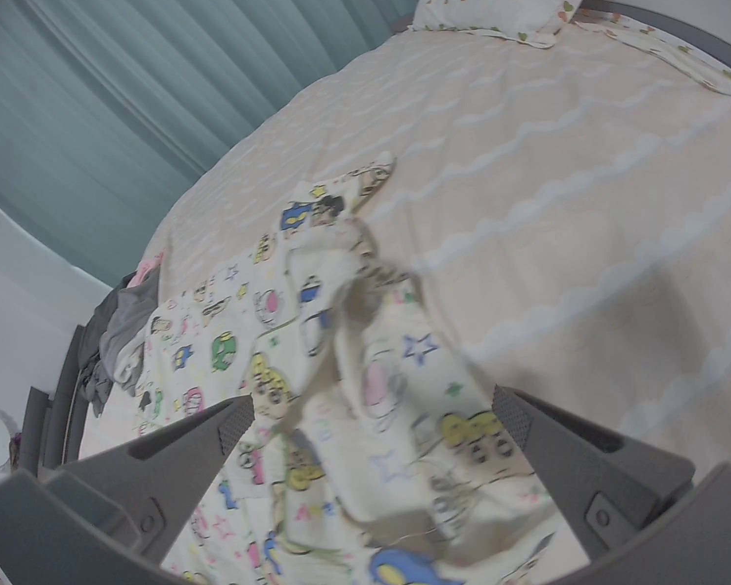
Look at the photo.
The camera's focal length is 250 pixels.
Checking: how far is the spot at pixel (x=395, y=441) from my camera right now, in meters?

0.129 m

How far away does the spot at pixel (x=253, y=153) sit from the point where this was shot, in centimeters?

69.9 cm

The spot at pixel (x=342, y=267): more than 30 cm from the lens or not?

no

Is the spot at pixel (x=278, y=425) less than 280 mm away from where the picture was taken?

yes

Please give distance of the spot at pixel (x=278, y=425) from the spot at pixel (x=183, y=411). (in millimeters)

181 mm

